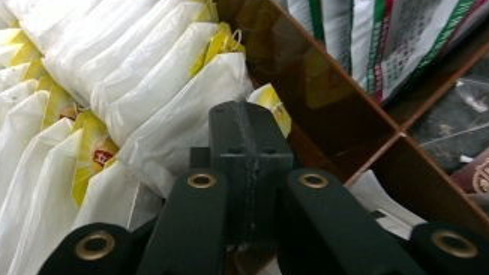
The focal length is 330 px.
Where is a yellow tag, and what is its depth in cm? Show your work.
Pixel: (60, 108)
Opposite edges: (49, 89), (59, 119)
Apparent span = sqrt((59 - 49)**2 + (119 - 89)**2) = 32 px
True span ~ 1.1 cm
Distance from the camera = focal length * true span / apparent span = 330 * 1.1 / 32 = 11.3 cm
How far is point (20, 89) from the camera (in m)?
0.11
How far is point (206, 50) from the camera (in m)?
0.12
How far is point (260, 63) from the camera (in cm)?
12.9
